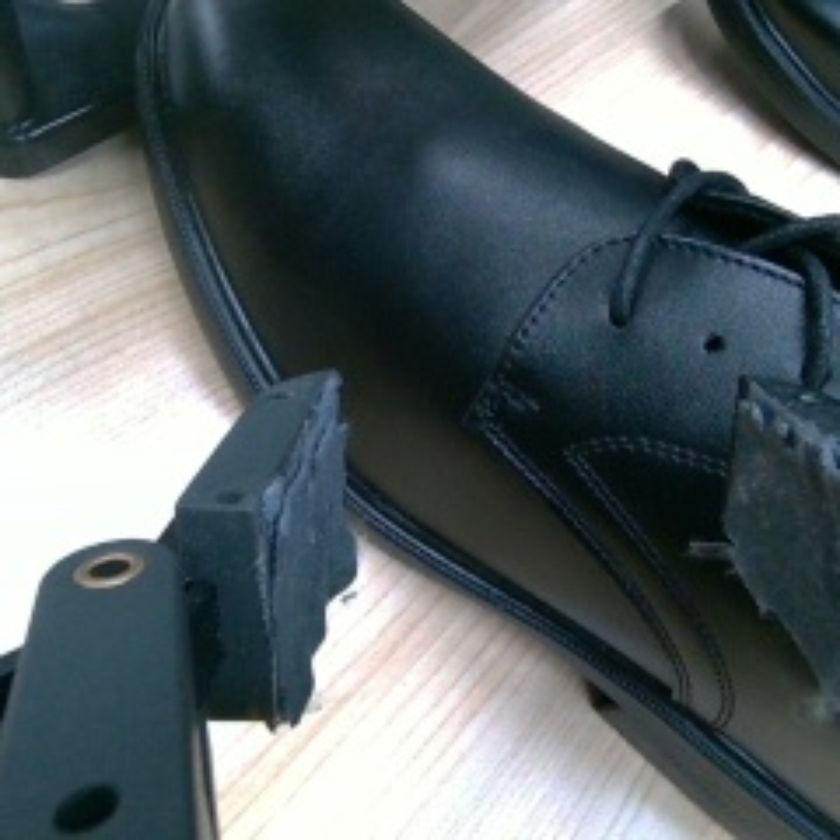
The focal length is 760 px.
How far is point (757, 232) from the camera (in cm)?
13.5
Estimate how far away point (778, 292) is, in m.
0.128
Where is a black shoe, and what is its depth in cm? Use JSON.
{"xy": [547, 295], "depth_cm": 14.2}
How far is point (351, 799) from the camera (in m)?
0.166
